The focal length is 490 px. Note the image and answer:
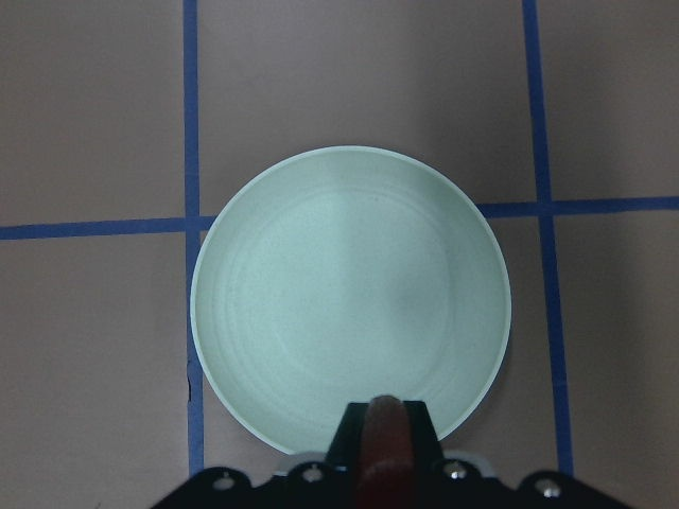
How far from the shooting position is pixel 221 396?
0.301 m

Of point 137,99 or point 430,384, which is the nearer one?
point 430,384

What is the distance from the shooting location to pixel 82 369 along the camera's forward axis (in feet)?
1.083

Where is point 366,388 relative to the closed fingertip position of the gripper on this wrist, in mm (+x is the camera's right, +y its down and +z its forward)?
(3, 31, 163)

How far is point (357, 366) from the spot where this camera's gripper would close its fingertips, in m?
0.166

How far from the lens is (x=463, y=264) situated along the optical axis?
32.5 cm

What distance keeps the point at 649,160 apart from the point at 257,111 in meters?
0.274

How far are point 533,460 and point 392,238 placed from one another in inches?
6.85

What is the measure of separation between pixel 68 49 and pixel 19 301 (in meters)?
0.180

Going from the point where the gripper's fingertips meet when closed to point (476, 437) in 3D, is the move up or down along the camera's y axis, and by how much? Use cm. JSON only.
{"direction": "down", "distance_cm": 6.3}

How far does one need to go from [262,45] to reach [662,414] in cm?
37.1

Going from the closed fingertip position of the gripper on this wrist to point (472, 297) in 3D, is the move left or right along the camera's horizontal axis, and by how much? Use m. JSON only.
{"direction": "right", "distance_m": 0.072}

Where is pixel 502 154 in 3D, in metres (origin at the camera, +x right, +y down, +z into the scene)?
(0.109, -0.069, 0.338)

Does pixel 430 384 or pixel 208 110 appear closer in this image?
pixel 430 384

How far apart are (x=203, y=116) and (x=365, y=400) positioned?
224mm

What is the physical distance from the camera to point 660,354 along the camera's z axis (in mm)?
328

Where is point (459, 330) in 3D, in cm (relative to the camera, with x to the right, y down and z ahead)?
(7.6, 5.1, 32.4)

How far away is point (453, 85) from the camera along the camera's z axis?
0.342m

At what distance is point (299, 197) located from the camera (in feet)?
1.083

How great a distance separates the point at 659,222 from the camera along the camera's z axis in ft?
1.096

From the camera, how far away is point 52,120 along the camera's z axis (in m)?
0.343

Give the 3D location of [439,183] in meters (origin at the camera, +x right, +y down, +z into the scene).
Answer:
(0.061, -0.044, 0.313)

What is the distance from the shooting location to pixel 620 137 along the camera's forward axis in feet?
1.111

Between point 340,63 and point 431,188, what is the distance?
0.112 metres
